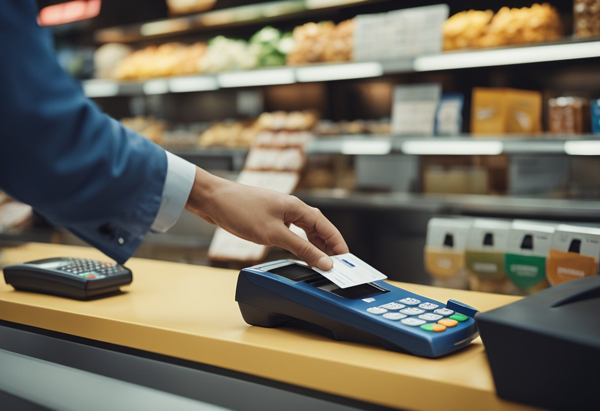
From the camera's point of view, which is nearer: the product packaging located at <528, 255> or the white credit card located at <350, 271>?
The white credit card, by the look of it.
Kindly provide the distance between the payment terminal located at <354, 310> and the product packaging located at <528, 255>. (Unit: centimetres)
The distance is about 39.0 centimetres.
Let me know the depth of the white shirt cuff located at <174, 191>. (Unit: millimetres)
Around 797 millimetres.
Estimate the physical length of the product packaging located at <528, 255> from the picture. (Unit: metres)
0.087 metres, roughly.
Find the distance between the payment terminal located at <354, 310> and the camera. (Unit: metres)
I'd estimate 0.760 metres.
